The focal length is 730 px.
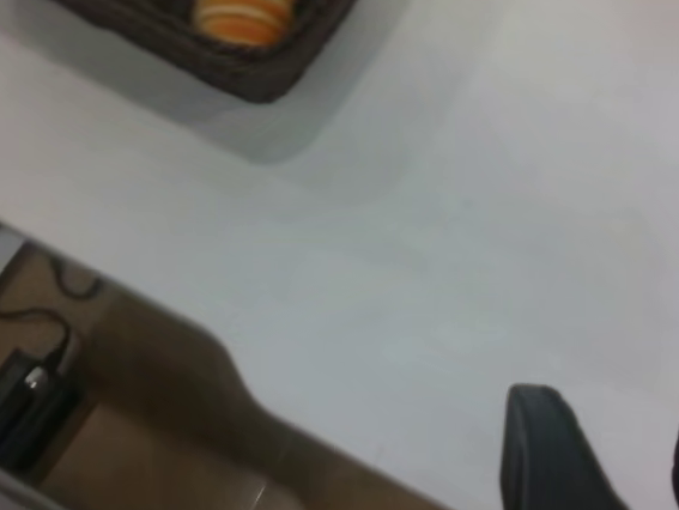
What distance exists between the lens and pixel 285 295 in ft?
1.415

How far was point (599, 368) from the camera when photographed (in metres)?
0.420

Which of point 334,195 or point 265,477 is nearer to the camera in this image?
point 334,195

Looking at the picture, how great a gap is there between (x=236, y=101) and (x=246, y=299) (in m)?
0.139

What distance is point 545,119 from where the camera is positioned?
1.577 ft

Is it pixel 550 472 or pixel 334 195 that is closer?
pixel 550 472

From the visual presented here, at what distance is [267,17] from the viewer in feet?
1.437

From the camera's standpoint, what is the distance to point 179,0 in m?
0.503

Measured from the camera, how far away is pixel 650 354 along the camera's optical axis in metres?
0.424

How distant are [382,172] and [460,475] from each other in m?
0.188

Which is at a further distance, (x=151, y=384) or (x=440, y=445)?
(x=151, y=384)

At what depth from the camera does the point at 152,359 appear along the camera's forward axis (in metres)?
1.256

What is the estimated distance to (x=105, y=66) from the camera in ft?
1.602

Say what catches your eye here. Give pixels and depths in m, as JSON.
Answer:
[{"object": "basket", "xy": [253, 64], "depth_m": 0.379}]

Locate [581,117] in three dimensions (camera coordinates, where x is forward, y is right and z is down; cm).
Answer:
(48.2, 15.8, -9.0)

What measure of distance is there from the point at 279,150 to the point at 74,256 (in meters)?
0.142

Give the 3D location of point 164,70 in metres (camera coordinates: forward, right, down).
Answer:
(0.488, -0.117, -0.124)

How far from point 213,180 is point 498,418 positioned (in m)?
0.223
